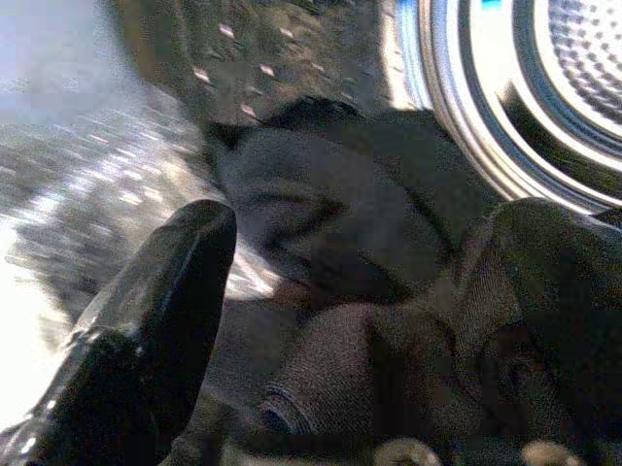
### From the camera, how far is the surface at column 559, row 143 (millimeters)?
441

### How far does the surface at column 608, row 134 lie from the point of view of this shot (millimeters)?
423

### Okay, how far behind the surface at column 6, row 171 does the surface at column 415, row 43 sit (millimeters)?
333

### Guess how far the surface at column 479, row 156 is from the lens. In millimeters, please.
471

